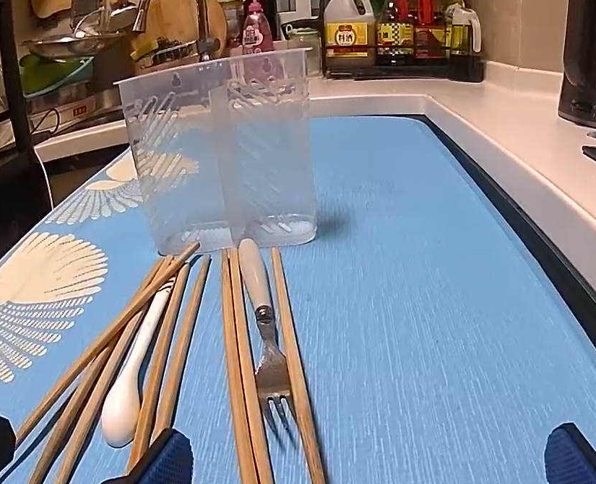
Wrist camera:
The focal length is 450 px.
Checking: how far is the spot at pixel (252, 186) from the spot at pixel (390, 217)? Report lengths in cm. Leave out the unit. 12.4
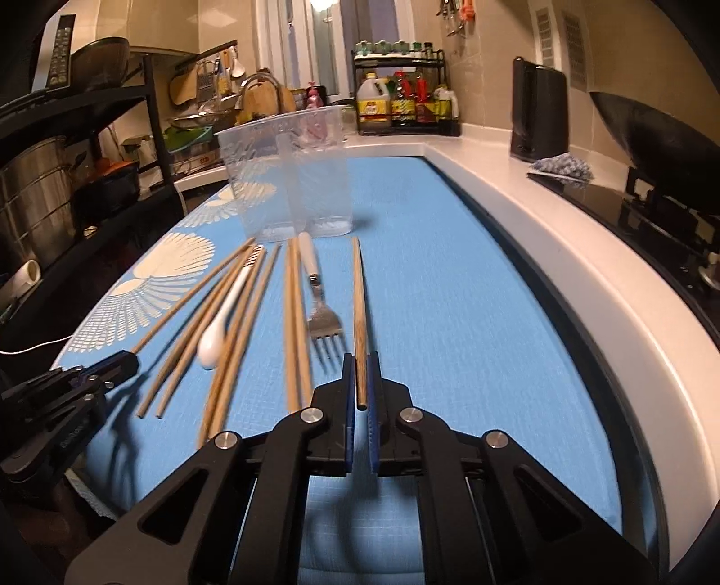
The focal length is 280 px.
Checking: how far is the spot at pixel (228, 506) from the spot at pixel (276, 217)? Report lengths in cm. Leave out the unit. 32.1
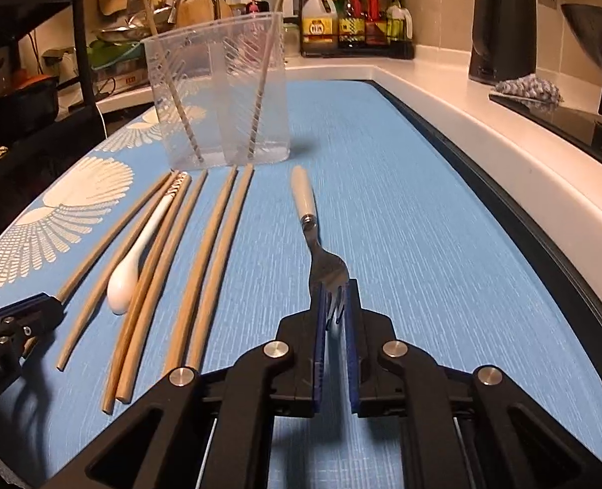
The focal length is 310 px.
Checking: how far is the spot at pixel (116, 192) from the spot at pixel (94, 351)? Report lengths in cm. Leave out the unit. 21.1
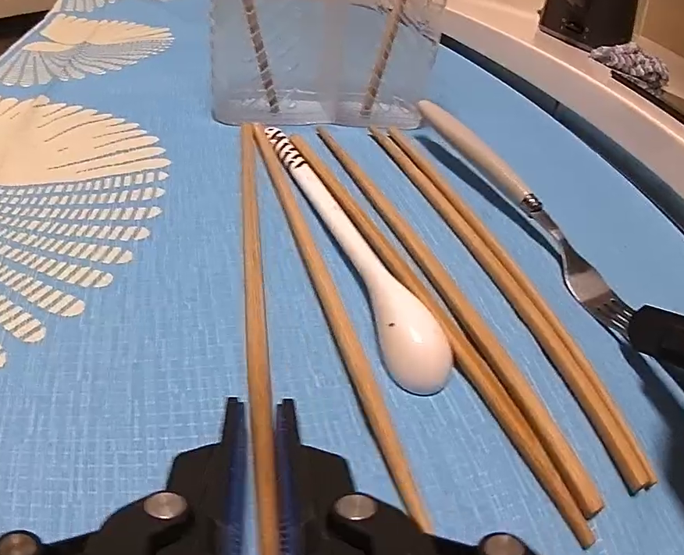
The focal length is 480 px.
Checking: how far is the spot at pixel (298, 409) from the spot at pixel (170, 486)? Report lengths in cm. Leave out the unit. 5.8
